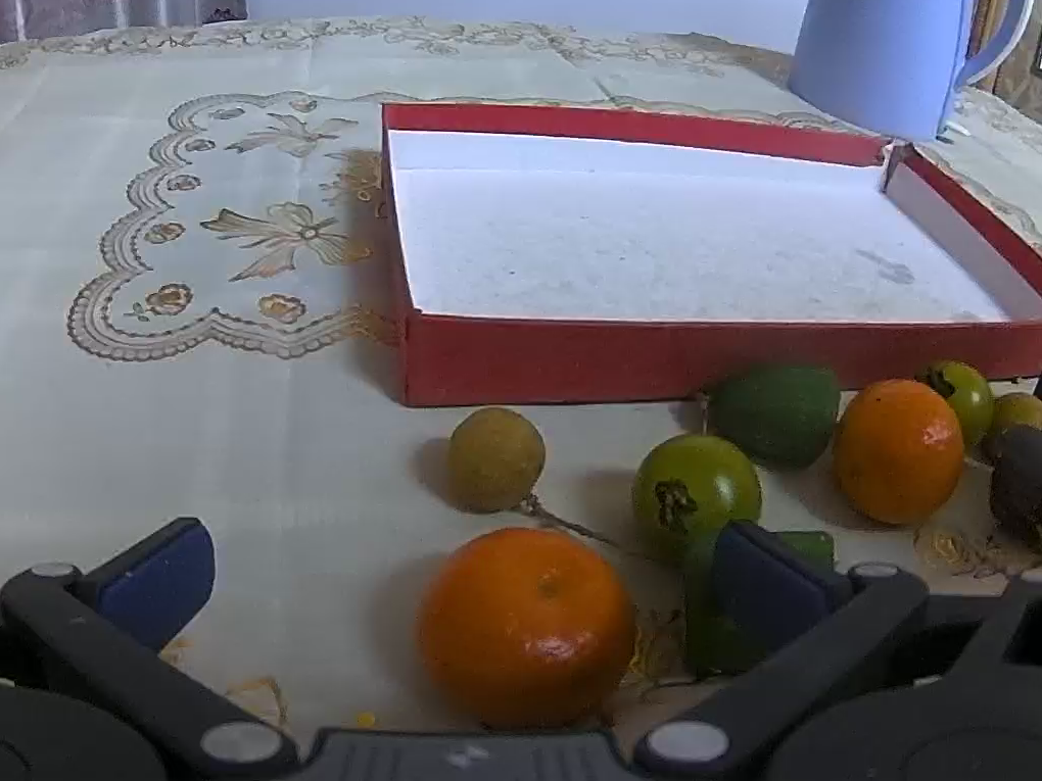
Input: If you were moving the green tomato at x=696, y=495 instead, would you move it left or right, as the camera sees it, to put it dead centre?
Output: left
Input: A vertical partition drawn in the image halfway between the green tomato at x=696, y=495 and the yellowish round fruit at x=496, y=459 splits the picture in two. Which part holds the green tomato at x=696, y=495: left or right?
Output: right
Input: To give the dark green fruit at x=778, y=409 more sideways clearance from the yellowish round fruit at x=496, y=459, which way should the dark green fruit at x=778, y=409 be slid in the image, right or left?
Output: right
